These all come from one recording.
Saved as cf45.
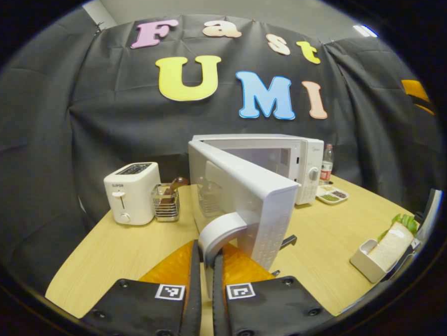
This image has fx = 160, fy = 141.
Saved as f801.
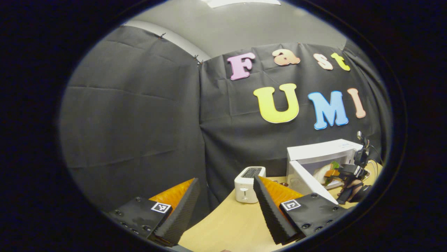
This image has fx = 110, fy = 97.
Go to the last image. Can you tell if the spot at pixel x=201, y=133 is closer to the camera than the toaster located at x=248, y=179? No
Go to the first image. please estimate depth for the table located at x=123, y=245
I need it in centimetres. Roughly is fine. 33
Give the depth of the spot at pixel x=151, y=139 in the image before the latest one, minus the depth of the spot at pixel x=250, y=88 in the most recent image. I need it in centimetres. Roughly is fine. -18
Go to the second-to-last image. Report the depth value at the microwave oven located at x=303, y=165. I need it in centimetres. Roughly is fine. 49
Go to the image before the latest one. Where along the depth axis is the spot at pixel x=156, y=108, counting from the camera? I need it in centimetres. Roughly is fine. 68
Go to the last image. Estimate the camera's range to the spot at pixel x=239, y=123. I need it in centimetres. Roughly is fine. 87
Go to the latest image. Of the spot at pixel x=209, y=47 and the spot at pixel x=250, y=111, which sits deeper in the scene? spot at pixel x=209, y=47
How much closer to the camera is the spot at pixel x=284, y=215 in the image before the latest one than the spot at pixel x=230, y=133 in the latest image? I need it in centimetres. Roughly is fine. 78
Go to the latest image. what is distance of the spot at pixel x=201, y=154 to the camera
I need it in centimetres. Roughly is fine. 89
